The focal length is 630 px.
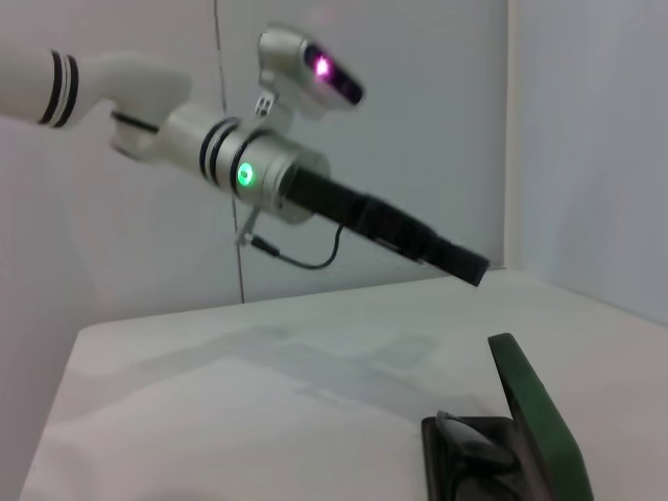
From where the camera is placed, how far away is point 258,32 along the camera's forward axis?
0.767m

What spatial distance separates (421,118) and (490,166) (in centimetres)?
13.2

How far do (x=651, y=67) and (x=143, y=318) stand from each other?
644 mm

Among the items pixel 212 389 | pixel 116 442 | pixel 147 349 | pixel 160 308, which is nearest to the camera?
pixel 116 442

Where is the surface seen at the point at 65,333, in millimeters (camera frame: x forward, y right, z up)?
(786, -340, -100)

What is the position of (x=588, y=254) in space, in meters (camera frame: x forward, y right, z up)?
(0.791, 0.307, -0.002)

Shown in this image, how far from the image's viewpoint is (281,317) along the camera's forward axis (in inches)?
30.16

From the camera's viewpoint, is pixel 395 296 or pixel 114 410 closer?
pixel 114 410

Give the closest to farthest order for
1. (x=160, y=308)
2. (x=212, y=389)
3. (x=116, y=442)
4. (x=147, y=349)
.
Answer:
1. (x=116, y=442)
2. (x=212, y=389)
3. (x=147, y=349)
4. (x=160, y=308)

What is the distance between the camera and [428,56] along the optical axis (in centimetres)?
84.5

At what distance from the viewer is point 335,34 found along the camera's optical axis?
2.618ft

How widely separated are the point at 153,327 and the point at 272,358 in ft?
0.625

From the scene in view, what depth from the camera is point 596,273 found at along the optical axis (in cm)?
78.1

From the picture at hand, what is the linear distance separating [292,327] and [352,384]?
173 mm

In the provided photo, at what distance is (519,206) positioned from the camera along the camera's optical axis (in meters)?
0.912

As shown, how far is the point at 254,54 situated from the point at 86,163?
0.779ft

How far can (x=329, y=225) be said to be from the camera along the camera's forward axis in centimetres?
86.4

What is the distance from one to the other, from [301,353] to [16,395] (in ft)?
1.277

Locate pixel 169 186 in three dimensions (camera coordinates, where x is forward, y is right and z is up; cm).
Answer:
(78.2, -21.1, 8.2)

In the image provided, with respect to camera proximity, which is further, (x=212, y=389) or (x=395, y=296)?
(x=395, y=296)

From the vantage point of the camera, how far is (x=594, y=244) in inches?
30.67

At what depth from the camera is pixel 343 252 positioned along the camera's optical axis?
2.884ft

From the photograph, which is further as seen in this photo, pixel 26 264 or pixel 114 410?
pixel 26 264
